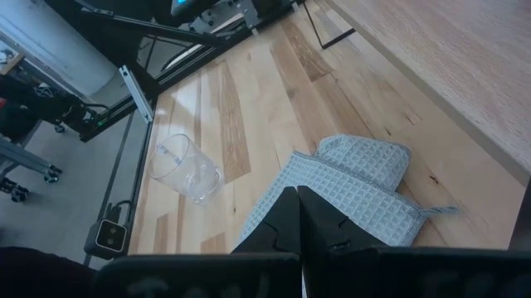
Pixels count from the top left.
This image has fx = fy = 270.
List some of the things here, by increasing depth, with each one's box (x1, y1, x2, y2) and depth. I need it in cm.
- gray oven mitt: [239, 152, 456, 246]; 23.5 cm
- gray oven mitt: [314, 134, 411, 190]; 26.0 cm
- clear drinking glass: [149, 134, 223, 205]; 40.2 cm
- white cylinder: [0, 0, 117, 96]; 325.0 cm

